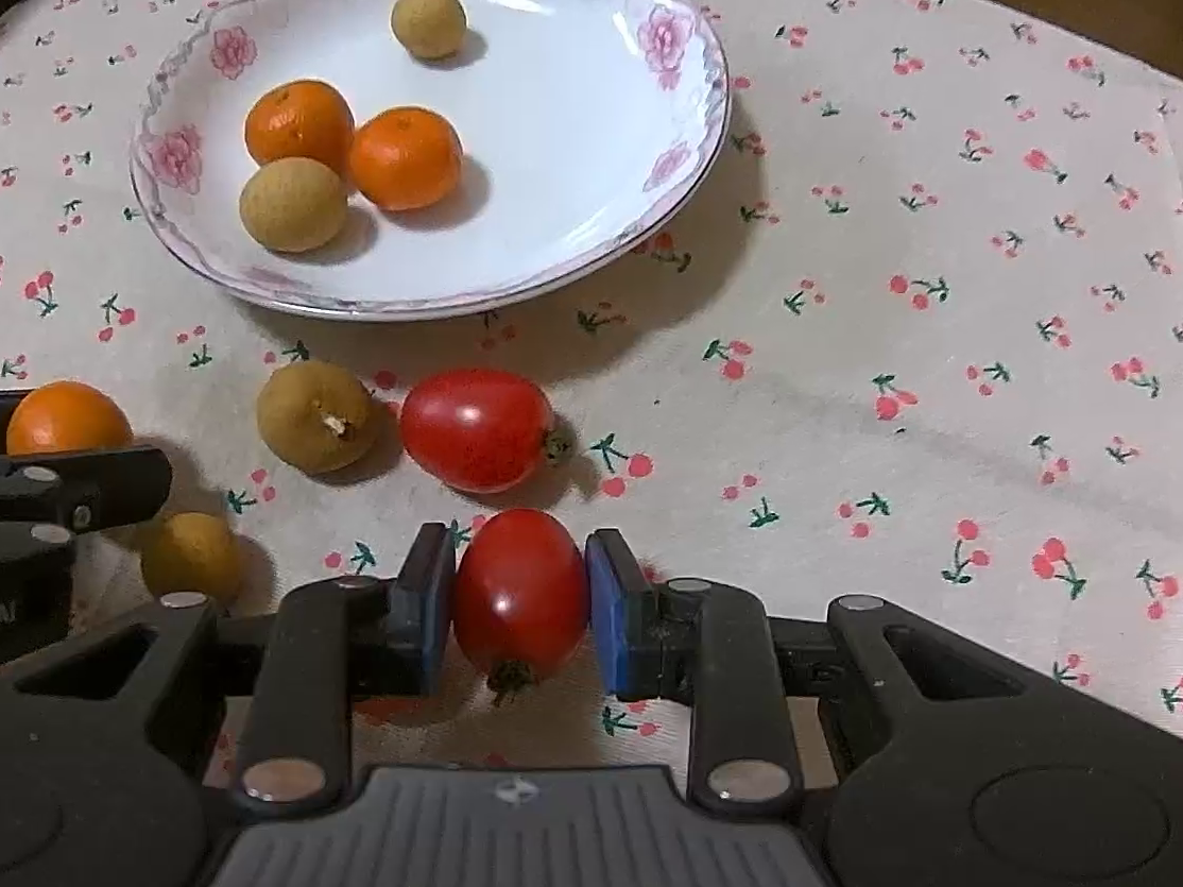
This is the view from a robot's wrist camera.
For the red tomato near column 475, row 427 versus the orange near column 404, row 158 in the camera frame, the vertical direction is down.
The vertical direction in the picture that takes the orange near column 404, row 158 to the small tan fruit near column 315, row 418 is down.
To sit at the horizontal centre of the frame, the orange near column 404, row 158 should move right.
